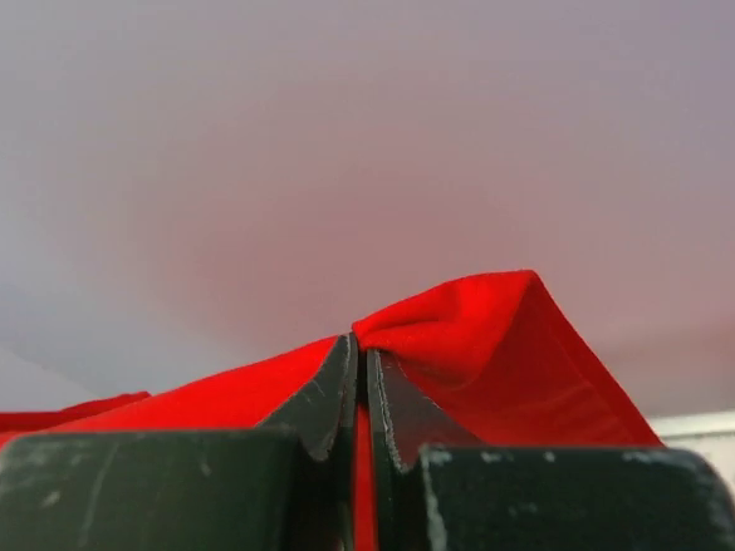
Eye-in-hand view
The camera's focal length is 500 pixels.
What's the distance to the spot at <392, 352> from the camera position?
13.7 cm.
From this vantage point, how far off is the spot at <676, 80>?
25.4 cm.
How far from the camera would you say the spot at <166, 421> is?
24.1 cm.
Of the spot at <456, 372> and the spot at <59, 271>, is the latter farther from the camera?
Yes.
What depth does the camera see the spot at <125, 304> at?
59.2 cm.
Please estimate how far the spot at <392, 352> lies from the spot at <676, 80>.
22.7 cm.
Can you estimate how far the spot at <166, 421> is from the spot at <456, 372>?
16.0 cm.
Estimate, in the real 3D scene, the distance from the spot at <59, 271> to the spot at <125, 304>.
8.1 cm.
